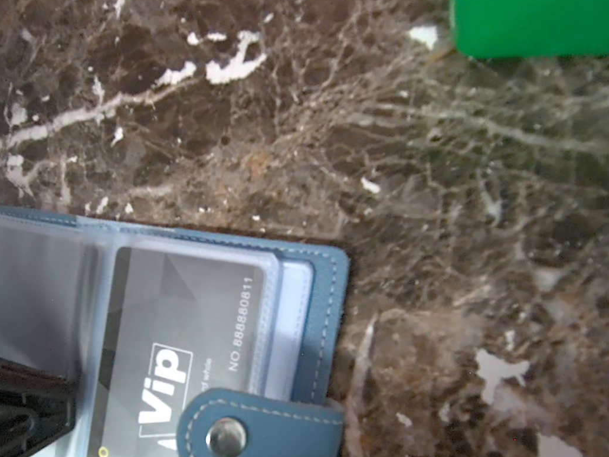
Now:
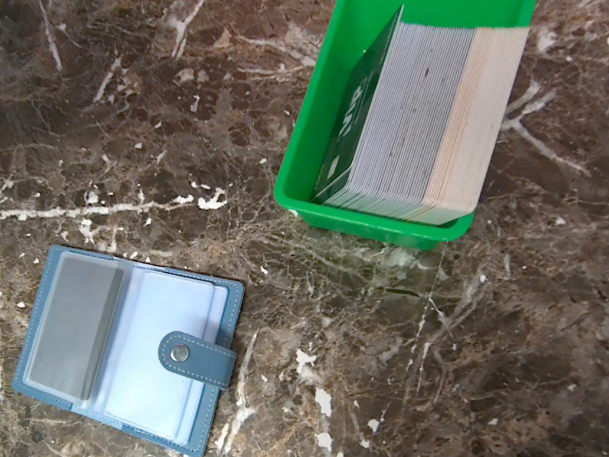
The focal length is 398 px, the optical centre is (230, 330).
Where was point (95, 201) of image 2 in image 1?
[23, 120]
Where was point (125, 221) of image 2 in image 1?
[78, 143]
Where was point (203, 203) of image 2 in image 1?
[217, 72]
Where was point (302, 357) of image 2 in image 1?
[492, 367]
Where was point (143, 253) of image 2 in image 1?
[118, 198]
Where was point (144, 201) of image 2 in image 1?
[106, 97]
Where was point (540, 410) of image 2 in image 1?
out of view
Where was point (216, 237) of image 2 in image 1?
[255, 136]
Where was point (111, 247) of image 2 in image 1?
[62, 198]
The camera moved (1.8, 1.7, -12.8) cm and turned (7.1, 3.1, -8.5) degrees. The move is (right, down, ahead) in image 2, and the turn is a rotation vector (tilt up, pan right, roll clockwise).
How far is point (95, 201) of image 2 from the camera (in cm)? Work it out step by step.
Match in image 1: (23, 120)
Lens distortion: small, but non-square pixels can throw off triangulation
Depth by eye: about 30.2 cm
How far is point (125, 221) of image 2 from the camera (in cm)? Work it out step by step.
Match in image 1: (78, 143)
Lens distortion: small, but non-square pixels can throw off triangulation
Depth by eye: about 29.0 cm
